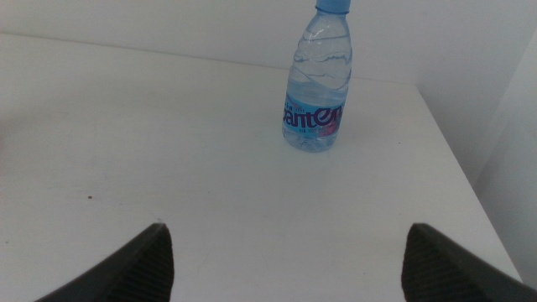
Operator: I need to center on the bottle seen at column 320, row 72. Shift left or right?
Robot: right
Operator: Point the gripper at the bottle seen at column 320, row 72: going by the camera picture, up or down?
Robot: up
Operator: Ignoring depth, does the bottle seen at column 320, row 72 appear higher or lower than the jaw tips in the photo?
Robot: higher
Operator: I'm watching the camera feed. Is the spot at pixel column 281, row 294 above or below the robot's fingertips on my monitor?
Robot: below
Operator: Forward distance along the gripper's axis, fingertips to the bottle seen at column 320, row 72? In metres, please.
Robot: 0.289
